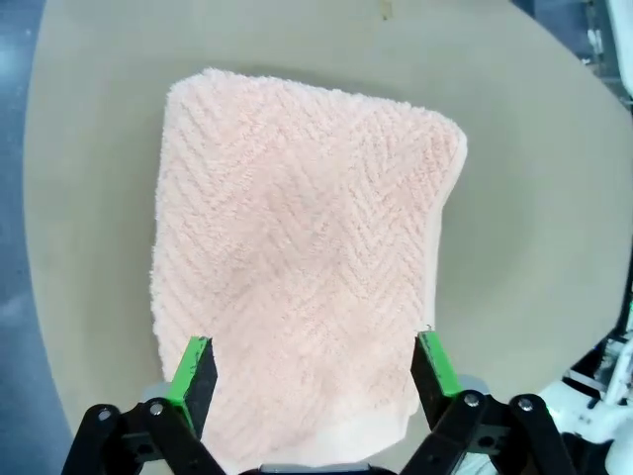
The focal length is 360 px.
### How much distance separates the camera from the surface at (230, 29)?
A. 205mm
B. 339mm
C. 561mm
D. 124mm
A.

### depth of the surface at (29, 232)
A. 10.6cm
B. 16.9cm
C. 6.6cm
B.

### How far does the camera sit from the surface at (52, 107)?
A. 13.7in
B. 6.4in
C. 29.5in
B.

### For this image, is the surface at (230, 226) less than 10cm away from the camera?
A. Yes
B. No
B.

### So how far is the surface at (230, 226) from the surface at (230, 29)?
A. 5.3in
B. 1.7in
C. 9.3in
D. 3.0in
A.

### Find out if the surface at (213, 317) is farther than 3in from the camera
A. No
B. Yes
B.

